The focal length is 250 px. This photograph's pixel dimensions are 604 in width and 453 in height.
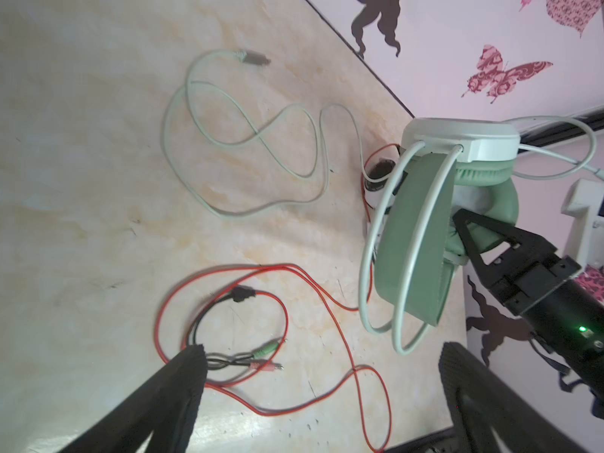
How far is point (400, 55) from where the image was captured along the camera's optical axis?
0.580 m

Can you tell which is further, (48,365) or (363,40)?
(363,40)

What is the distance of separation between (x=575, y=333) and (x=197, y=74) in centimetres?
46.6

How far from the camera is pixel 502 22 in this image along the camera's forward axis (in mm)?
482

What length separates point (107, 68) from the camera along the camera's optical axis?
0.264 metres

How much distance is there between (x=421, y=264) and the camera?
6.85 inches

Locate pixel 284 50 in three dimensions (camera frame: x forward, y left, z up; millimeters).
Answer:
(416, 28, 276)

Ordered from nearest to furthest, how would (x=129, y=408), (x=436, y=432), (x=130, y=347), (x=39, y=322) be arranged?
(x=129, y=408) → (x=39, y=322) → (x=130, y=347) → (x=436, y=432)

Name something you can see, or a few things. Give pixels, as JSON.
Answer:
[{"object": "pale green cable", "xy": [225, 214]}]

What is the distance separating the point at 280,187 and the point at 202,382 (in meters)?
0.297

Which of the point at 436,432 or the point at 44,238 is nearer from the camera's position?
the point at 44,238

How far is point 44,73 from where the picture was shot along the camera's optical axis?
23.6cm

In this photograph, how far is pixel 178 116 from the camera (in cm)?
29.9

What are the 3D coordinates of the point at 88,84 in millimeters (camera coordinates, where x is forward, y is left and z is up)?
(254, 203, 127)

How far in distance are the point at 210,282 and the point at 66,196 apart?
0.475 feet

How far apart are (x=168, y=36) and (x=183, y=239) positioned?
225mm

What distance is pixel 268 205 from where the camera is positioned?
0.357m

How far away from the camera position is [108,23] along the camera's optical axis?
0.884ft
